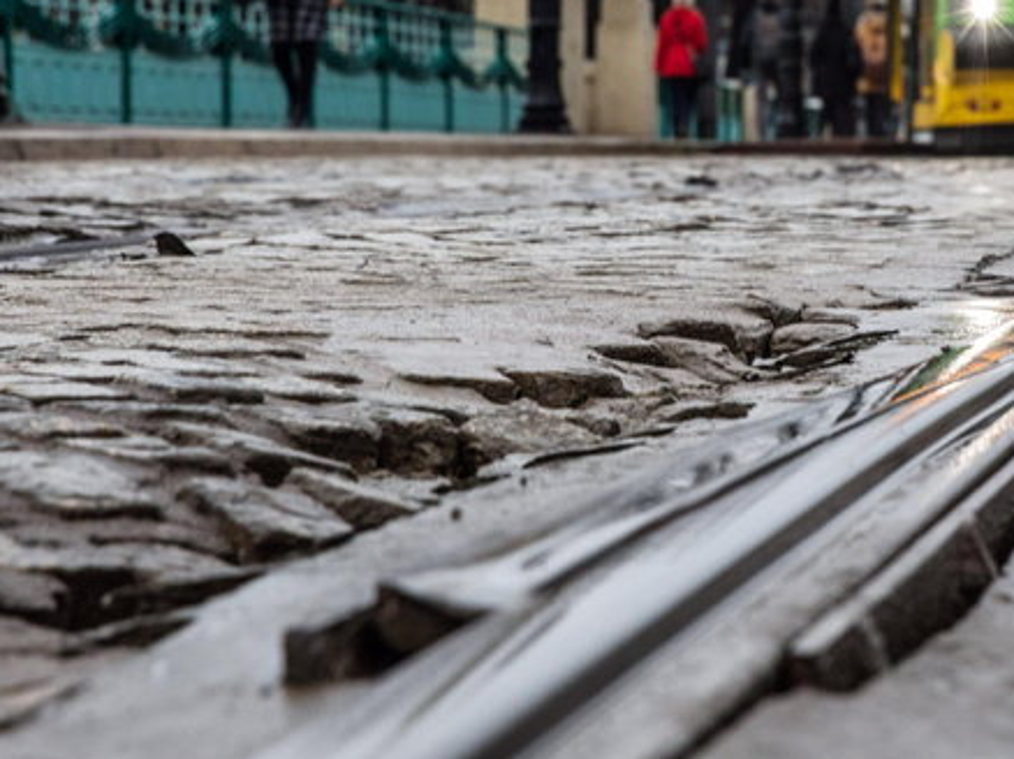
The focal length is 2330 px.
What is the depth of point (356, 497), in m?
2.508
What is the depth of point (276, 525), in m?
2.385
